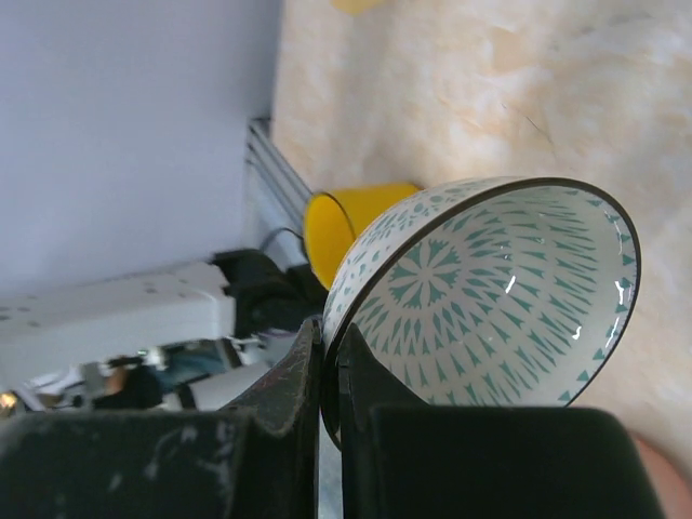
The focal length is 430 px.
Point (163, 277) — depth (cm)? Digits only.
39.1
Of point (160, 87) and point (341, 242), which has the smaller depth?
point (341, 242)
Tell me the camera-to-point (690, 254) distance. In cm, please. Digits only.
20.5
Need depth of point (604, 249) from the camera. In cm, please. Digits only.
14.9
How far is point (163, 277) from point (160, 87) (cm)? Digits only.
30.1
